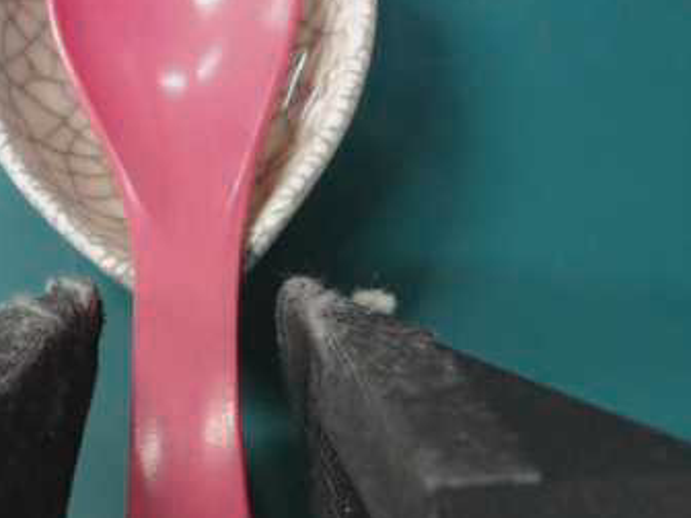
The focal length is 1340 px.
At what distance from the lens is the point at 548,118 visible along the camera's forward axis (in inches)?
8.60

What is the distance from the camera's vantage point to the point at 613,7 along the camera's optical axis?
0.231 metres

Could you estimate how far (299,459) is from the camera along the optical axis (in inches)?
7.29

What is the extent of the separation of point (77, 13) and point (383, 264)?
0.193ft

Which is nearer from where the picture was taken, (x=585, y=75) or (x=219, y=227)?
(x=219, y=227)

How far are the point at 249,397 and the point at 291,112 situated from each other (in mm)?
42

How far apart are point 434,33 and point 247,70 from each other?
5.0 cm

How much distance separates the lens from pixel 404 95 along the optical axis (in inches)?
8.68

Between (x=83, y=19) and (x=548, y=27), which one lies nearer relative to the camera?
(x=83, y=19)

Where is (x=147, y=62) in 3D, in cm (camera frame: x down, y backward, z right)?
(-2.8, -19.1, -2.8)

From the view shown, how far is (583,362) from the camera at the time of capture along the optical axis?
0.640 ft

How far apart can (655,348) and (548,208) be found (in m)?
0.027

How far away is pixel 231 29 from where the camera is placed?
191 millimetres

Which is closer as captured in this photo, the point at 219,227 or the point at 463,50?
the point at 219,227

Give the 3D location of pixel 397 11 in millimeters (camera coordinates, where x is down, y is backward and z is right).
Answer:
(-42, -230, 9)

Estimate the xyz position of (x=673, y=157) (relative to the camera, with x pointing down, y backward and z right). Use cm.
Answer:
(-1.6, -21.5, 5.1)

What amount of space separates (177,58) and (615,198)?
0.071 metres

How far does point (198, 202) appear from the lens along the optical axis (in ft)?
0.588

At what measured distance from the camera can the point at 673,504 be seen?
0.089 metres

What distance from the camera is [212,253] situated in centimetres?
17.5

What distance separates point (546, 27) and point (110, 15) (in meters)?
0.076
